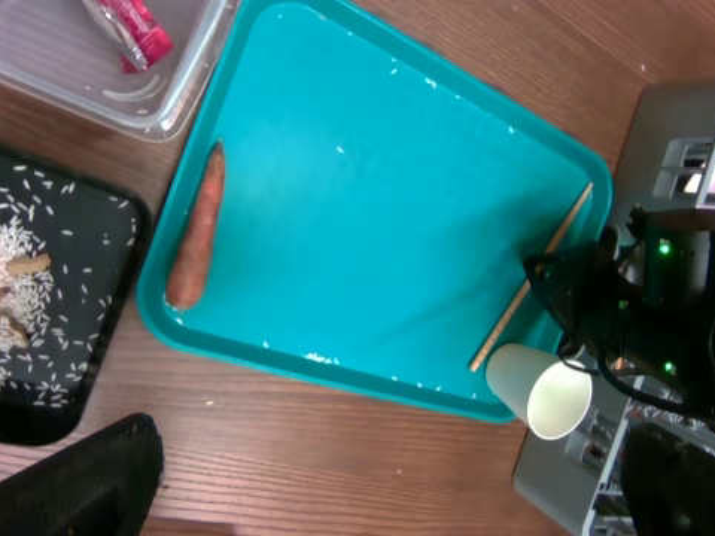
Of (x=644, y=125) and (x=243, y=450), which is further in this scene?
(x=644, y=125)

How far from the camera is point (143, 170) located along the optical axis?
36.9cm

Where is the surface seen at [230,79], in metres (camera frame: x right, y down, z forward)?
(-0.095, -0.142, 0.371)

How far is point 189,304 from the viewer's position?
37.3cm

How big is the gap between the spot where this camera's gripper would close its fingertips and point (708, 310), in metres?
0.280

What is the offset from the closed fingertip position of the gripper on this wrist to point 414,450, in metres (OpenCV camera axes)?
(0.053, 0.154, 0.400)

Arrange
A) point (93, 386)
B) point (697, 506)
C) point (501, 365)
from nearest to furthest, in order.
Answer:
point (697, 506)
point (93, 386)
point (501, 365)

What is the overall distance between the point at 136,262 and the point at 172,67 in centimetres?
14.4

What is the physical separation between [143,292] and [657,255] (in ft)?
1.180

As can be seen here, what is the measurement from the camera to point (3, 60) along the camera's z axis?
33.0 centimetres

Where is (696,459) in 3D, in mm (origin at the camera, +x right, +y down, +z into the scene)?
(53, 30, 71)

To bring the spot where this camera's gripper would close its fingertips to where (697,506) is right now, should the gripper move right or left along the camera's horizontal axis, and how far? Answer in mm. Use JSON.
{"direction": "right", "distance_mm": 45}

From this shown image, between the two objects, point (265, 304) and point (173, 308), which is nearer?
point (173, 308)

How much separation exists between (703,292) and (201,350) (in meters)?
0.356

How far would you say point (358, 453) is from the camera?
18.61 inches

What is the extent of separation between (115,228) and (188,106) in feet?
0.342

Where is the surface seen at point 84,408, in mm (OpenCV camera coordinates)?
(-207, 107, 380)

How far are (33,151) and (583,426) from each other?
20.95 inches

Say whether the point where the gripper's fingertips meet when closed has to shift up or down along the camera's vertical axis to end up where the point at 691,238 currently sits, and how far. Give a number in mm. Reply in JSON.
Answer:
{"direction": "up", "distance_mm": 52}

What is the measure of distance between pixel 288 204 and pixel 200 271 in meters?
0.089

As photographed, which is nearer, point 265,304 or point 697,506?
point 697,506

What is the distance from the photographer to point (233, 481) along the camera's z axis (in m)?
0.434

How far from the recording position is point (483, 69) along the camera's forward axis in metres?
0.446

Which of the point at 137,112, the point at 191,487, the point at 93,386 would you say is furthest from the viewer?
the point at 191,487

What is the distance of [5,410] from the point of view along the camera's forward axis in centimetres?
36.2

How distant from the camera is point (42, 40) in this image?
1.099 feet

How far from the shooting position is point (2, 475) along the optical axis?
37.3 centimetres
